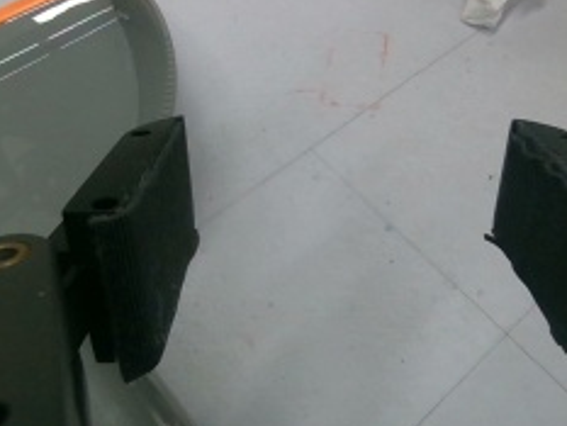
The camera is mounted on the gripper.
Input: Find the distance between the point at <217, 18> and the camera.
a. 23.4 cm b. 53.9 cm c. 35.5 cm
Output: a
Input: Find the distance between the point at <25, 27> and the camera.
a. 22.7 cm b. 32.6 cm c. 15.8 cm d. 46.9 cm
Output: a
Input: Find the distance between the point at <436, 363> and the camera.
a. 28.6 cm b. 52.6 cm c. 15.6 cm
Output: c
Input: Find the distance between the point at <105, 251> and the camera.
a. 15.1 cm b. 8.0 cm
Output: b
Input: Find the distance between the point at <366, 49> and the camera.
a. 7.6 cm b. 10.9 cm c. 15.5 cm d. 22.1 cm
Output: d
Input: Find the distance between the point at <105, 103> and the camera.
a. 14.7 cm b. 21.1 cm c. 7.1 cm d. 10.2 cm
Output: b
